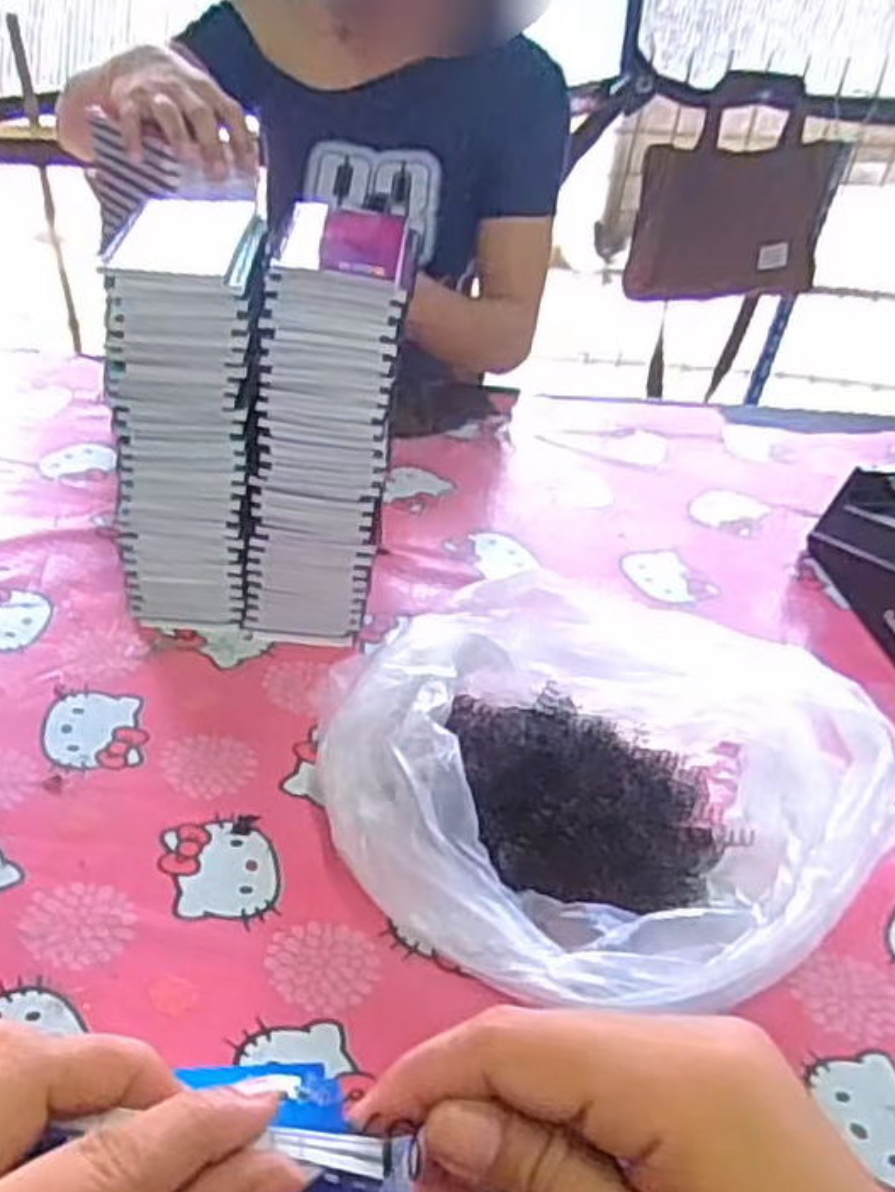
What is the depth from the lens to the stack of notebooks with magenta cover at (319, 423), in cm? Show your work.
Edge pixels: (347, 209), (291, 643)
Physical size parallel to the image plane ≈ 33.2 cm
Size in pixels = √((347 - 291)² + (643 - 209)²) = 438 px
Focal length ≈ 1060 px
Depth = focal length × physical size / size in pixels = 1060 × 33.2 / 438 = 80.3 cm
